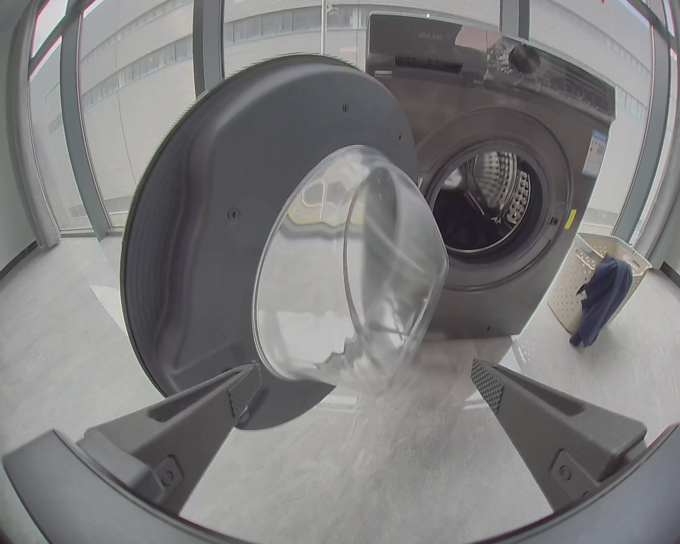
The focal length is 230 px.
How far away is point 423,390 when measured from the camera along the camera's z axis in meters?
0.603

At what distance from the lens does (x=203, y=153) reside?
0.104 meters

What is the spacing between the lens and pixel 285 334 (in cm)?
20.4

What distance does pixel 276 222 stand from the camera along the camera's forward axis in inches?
6.31

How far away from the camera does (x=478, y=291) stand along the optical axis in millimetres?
577

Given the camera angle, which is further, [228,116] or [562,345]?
[562,345]

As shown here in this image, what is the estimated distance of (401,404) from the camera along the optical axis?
580 mm

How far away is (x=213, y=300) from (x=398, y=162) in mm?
280

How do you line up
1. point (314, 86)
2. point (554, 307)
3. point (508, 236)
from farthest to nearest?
1. point (554, 307)
2. point (508, 236)
3. point (314, 86)

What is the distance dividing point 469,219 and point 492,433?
2.129ft

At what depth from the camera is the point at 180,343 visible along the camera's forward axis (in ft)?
0.435

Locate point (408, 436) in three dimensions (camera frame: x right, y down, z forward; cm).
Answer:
(16.8, 43.2, 50.6)

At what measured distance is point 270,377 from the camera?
214 mm

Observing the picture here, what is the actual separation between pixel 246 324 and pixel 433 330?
2.158 feet

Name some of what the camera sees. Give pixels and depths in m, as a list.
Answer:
- open door (239, 222): 0.135 m

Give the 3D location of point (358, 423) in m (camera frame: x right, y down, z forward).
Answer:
(0.041, 0.406, 0.546)

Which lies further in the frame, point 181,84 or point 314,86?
point 181,84

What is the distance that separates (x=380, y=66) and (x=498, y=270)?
56.0 centimetres
